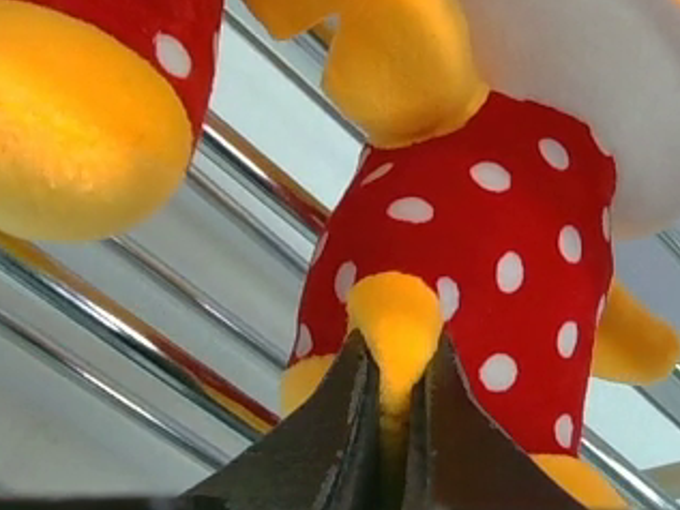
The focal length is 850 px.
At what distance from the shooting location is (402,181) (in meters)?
0.16

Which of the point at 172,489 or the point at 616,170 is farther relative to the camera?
the point at 172,489

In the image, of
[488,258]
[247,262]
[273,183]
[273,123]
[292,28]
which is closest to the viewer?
[488,258]

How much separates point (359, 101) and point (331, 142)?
343 millimetres

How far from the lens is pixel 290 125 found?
1.619ft

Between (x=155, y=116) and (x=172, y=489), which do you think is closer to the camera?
(x=155, y=116)

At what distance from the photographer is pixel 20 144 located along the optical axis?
0.12 m

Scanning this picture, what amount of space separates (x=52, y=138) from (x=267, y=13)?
0.219 feet

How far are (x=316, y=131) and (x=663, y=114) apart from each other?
0.34m

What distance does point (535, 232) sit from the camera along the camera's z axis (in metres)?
0.16

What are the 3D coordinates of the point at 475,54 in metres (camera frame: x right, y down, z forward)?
(0.028, -0.042, 0.173)

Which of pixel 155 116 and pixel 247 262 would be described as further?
pixel 247 262

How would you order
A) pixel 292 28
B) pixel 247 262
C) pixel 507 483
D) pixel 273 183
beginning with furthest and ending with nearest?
1. pixel 247 262
2. pixel 273 183
3. pixel 292 28
4. pixel 507 483

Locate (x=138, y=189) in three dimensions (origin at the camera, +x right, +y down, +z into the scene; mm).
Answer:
(-30, -10, 134)

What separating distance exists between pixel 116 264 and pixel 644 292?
0.37 meters

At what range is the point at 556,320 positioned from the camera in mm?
161

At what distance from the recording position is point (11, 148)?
118mm

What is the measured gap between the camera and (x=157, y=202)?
0.14m

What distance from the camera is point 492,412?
0.15 meters

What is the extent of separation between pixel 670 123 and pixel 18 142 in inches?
5.23

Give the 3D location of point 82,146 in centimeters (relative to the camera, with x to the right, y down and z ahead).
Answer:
(-3.6, -1.5, 12.3)

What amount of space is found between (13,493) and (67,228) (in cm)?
23.9

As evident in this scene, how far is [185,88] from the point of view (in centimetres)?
15.5
